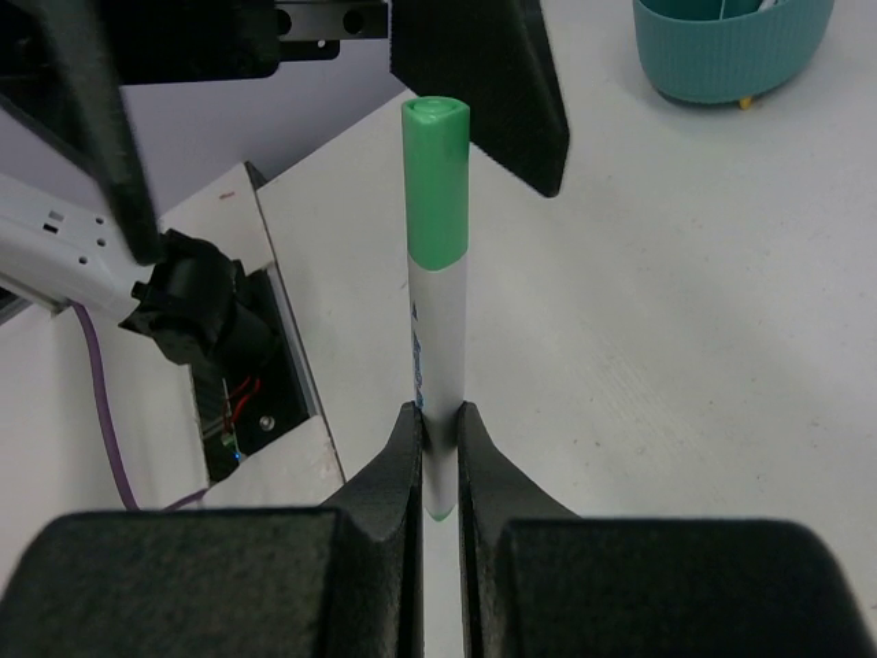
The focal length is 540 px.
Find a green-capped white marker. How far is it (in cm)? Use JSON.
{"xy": [433, 122], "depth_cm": 8.9}
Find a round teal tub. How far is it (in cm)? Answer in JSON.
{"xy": [707, 51], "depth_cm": 40.5}
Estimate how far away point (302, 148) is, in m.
0.704
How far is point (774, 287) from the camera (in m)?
0.381
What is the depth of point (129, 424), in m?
0.552
